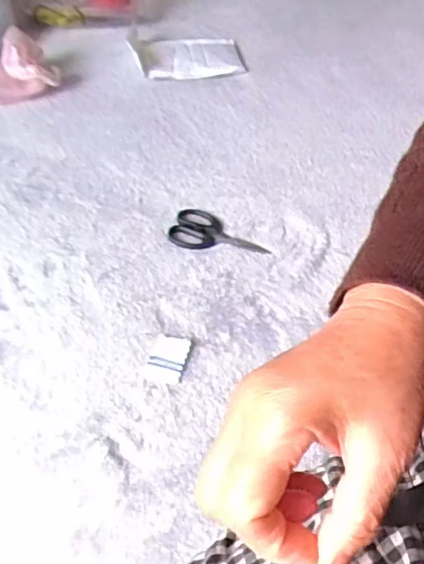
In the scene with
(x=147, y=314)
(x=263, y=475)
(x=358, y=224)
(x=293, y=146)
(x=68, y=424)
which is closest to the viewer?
(x=263, y=475)

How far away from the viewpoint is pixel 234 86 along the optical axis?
886 millimetres

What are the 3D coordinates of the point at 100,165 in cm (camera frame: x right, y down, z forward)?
(-14.2, -14.9, 75.7)

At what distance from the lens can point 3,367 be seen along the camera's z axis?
53.7cm

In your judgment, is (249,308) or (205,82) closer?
(249,308)

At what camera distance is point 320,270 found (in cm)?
63.9

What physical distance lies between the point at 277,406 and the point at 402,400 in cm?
5.2

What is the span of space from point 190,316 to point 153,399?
0.11 meters

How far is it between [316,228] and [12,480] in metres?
0.42

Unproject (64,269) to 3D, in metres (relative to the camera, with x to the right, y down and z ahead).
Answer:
(-0.157, -0.013, 0.624)

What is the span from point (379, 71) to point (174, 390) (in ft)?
2.04

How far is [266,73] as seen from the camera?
2.952 feet

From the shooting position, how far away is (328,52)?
3.046 ft

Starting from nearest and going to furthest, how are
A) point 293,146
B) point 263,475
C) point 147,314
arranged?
point 263,475, point 147,314, point 293,146

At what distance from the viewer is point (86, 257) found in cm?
64.1

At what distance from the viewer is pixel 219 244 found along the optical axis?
67.0 cm

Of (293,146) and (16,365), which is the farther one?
(293,146)

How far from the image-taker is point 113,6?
3.292 ft

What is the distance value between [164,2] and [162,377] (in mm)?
808

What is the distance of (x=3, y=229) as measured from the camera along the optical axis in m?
0.67

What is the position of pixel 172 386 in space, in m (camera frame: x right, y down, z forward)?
(-0.037, 0.097, 0.528)

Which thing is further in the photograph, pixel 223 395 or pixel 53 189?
pixel 53 189

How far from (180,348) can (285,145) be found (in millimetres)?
364
